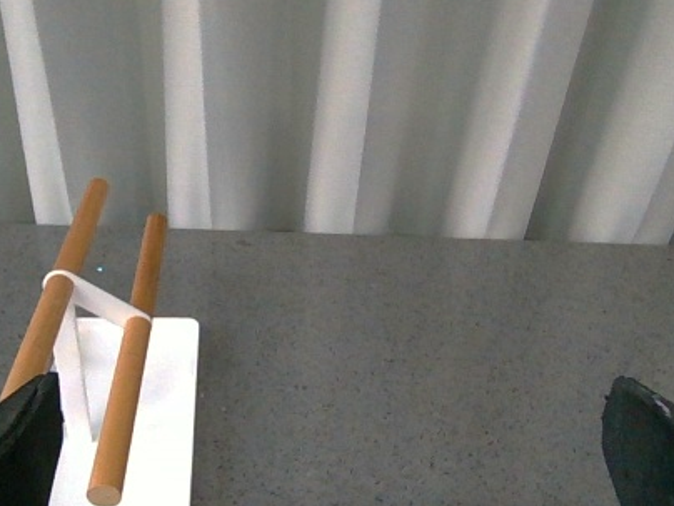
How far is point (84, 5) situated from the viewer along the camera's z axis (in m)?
0.56

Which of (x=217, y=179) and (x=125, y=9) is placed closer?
(x=125, y=9)

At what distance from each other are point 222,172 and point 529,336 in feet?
1.05

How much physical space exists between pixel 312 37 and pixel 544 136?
0.829 feet

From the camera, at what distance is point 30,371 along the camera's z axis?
0.28m

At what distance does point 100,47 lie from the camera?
1.947 ft

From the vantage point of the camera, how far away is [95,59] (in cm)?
59.5

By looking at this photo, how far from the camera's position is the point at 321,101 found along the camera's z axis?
2.087ft

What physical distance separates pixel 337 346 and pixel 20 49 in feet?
1.24

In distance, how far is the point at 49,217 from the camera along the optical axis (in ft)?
2.18

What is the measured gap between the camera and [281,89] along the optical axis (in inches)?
25.26

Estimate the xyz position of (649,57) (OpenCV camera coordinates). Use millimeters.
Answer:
(288, -181, 650)

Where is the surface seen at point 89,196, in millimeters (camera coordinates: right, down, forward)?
(-162, -37, 422)

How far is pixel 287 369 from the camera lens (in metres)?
0.51

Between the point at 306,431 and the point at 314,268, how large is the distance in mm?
216

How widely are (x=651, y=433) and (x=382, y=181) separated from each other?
23.75 inches

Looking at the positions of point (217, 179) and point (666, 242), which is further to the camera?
point (666, 242)

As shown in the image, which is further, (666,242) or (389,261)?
(666,242)

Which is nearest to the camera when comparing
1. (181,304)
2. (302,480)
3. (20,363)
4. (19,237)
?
(20,363)

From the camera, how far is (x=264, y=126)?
0.65 meters

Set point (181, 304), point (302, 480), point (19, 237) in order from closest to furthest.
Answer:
point (302, 480) → point (181, 304) → point (19, 237)

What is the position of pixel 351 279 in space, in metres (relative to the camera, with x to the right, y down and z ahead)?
(0.012, 0.025, 0.635)

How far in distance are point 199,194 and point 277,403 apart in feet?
0.86
